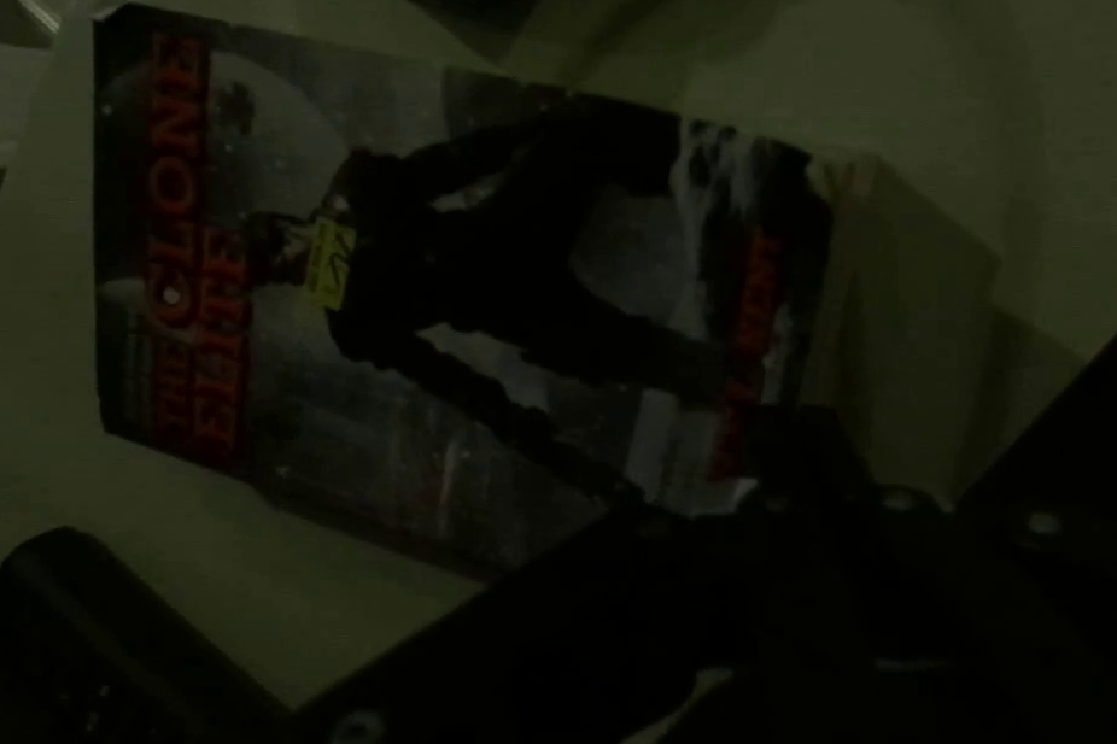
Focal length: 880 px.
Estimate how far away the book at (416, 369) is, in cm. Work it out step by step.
Real size: about 10.4 cm
Endpoints: (383, 542), (475, 72)
Size in the image = sqrt((475 - 383)^2 + (542 - 72)^2) = 479 px
Distance from the camera = focal length * real size / size in the image = 880 * 10.4 / 479 = 19.1 cm
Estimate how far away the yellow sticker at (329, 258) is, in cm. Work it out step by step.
Real size: about 1.8 cm
Endpoints: (320, 303), (337, 223)
Size in the image = sqrt((337 - 320)^2 + (303 - 223)^2) = 82 px
Distance from the camera = focal length * real size / size in the image = 880 * 1.8 / 82 = 19.3 cm
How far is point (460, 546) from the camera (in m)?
0.192
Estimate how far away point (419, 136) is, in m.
0.174
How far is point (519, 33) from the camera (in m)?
0.201
